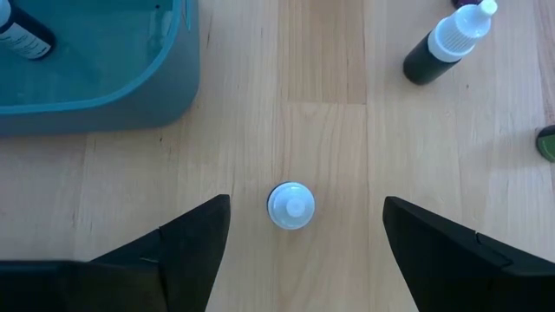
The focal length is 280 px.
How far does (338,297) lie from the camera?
0.131 meters

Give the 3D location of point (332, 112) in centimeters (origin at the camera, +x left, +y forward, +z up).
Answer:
(-2.7, 14.4, 2.4)

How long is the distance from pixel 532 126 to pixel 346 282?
12.6 centimetres

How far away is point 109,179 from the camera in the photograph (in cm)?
13.6

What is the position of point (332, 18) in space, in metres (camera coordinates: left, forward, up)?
(-0.028, 0.151, 0.076)

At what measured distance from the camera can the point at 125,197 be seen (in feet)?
0.444

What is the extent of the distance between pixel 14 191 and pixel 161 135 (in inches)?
2.95

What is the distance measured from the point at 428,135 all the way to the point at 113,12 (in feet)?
0.579

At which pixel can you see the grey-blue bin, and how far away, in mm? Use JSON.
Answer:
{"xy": [95, 82], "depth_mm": 141}

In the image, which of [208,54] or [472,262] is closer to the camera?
[472,262]

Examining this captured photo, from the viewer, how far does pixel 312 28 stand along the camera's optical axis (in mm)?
150

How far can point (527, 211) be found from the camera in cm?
13.9

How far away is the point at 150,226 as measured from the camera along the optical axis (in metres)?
0.134

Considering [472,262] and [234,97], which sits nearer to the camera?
[472,262]

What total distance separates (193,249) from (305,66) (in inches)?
4.28

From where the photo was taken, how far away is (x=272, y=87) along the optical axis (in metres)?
0.144

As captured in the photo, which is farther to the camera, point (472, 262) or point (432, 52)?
point (432, 52)

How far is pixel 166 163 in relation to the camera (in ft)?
0.452
